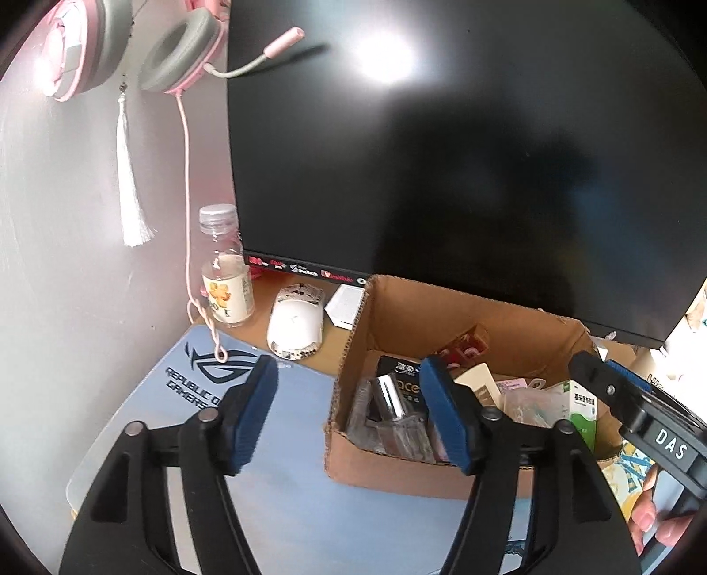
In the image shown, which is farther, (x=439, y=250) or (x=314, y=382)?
(x=314, y=382)

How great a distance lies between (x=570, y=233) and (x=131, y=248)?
1.402 ft

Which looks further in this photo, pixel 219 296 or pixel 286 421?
pixel 219 296

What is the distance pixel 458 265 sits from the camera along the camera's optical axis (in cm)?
22.1

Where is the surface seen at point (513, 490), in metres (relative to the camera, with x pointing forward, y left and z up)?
(0.041, -0.037, -0.046)

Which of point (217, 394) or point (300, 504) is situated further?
point (217, 394)

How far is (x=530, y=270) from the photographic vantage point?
20.5 cm

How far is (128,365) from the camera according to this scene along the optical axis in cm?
24.3

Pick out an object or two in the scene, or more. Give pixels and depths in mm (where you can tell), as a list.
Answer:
- white mouse (296, 327): 291 mm
- black monitor (442, 155): 167 mm
- small drink bottle (225, 274): 271 mm
- red patterned case (465, 346): 248 mm
- glass perfume bottle (393, 413)
- pink headset (112, 44)

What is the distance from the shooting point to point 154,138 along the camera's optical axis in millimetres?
196

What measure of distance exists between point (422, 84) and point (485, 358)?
0.268 metres

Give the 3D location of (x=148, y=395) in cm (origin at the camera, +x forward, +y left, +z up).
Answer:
(21.8, 21.6, -11.3)

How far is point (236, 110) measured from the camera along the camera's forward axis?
0.556ft

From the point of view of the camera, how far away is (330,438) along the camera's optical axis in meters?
0.134

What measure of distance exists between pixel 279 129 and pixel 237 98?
48 millimetres

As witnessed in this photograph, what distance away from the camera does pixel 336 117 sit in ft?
0.541

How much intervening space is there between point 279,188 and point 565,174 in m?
0.231

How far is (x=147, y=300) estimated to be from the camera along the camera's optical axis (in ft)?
0.863
